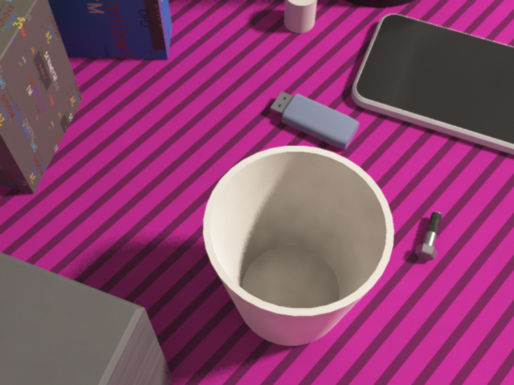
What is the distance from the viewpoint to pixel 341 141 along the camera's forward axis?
1.294ft

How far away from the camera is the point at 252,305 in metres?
0.277

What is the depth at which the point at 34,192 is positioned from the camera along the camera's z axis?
0.385 metres

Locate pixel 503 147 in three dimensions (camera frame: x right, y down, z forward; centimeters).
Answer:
(14.1, -2.6, 39.6)

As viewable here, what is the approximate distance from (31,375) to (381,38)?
298 mm

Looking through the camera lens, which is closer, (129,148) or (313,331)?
(313,331)

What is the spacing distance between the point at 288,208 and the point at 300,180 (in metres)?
0.023

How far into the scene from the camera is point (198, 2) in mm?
458

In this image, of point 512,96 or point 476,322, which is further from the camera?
point 512,96

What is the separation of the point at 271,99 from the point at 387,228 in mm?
155

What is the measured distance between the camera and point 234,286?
0.276 m

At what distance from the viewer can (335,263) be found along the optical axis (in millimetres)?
354

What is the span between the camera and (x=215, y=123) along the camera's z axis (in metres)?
0.410

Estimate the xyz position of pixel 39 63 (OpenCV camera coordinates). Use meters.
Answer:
(-0.112, -0.066, 0.355)

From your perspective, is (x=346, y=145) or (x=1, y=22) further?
(x=346, y=145)

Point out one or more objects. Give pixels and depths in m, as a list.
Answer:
- plug (316,119): 0.400 m
- cap (299,14): 0.431 m

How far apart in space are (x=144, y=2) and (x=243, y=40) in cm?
7.6

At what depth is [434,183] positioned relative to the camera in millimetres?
390
